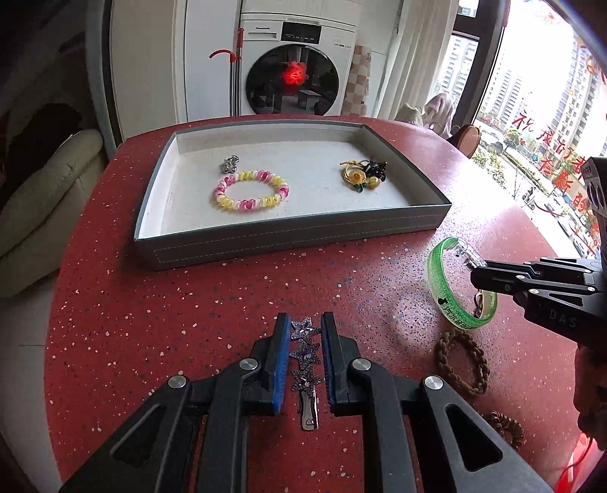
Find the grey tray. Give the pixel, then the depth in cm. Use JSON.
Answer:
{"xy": [288, 235], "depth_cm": 17.1}

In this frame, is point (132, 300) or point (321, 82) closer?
point (132, 300)

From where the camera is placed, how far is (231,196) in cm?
21.6

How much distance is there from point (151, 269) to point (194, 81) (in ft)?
3.783

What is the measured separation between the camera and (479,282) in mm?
152

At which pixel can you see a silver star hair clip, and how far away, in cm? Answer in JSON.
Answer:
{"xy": [304, 357], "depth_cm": 12.1}

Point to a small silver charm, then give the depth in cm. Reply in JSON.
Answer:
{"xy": [230, 165], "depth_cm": 23.8}

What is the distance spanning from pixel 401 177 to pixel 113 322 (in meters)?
0.338

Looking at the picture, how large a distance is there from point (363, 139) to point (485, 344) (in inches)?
12.82

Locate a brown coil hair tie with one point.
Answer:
(507,427)

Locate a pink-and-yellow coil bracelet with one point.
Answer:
(250, 195)

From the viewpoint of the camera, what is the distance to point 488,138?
3402 millimetres

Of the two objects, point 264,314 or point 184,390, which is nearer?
point 184,390

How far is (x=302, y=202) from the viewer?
0.221m

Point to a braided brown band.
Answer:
(461,360)

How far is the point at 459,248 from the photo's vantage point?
16.6 cm

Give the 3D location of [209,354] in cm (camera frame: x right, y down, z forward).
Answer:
(-6.0, 5.9, 12.8)

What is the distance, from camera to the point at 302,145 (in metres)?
0.304

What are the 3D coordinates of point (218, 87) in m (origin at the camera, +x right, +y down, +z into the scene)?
(-0.430, -0.849, 0.864)

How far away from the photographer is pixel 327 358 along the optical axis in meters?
0.086

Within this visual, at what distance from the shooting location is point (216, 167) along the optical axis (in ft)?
0.815

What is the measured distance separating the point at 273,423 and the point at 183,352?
71 millimetres

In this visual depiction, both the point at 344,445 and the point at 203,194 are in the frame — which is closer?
the point at 344,445
